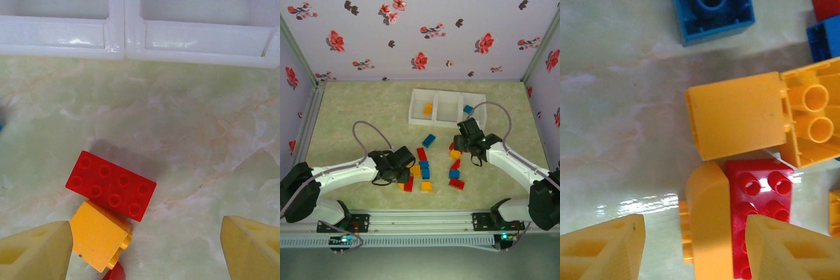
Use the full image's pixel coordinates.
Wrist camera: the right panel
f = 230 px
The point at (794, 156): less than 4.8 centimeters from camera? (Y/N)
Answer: N.
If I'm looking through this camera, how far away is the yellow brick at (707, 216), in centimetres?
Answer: The camera is 10.8 centimeters from the yellow brick at (707, 216).
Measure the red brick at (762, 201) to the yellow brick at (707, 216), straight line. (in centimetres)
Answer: My estimate is 3.3 centimeters.
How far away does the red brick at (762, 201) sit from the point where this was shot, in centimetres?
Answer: It's 12.2 centimeters away.
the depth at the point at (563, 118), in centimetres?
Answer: Roughly 11.8 centimeters from the viewpoint.
